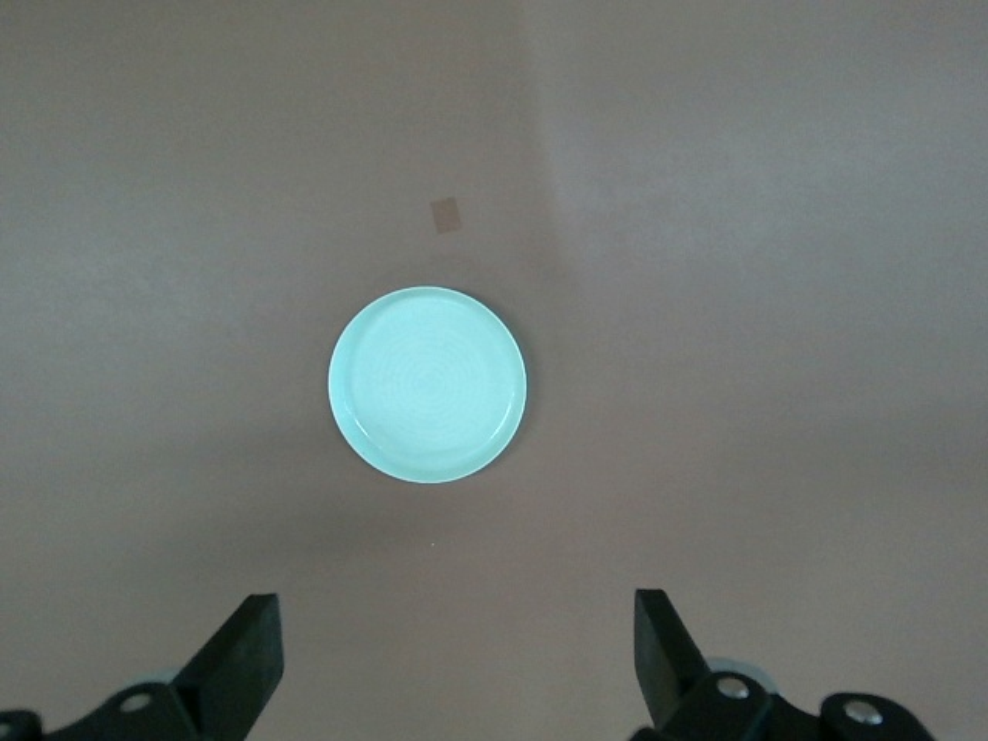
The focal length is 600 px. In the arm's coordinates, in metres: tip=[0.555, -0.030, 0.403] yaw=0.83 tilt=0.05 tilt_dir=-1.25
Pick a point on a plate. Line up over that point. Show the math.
Plate: pixel (426, 366)
Spot straight below the gripper: (499, 384)
Error right in the picture ≈ -0.069 m
Error up in the picture ≈ 0.018 m
Picture right, in the arm's axes = (cos(yaw), sin(yaw)) = (cos(0.83), sin(0.83)) = (0.675, 0.738)
Picture up, in the arm's axes = (-sin(yaw), cos(yaw)) = (-0.738, 0.675)
Move = error right × picture right + error up × picture up = -0.069 × (0.675, 0.738) + 0.018 × (-0.738, 0.675) = (-0.060, -0.039) m
Goal = tip + move = (0.555, -0.030) + (-0.060, -0.039) = (0.495, -0.069) m
Length of the move = √((-0.060)² + (-0.039)²) = 0.072 m
Lined up before moving (within 0.02 m)? 0.072 ≥ 0.02, so no
